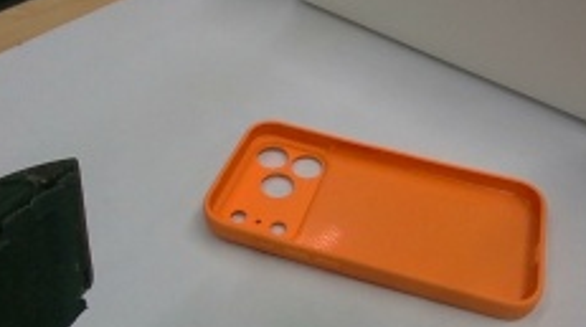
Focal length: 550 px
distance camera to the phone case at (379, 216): 26.5 centimeters
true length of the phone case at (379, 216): 15.6 centimeters
